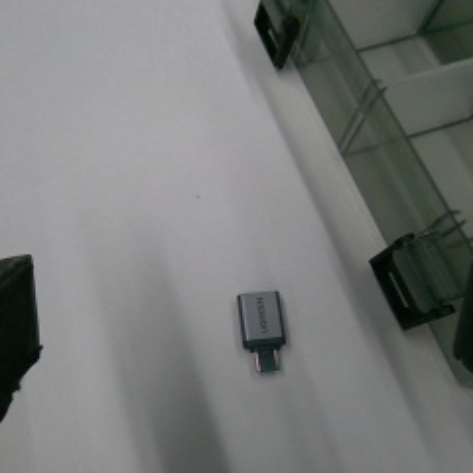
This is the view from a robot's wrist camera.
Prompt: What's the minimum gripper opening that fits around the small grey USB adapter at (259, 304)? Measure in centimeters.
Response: 1.3

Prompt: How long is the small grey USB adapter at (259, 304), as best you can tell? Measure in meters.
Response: 0.026

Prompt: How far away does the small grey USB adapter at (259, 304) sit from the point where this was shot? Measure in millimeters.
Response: 147

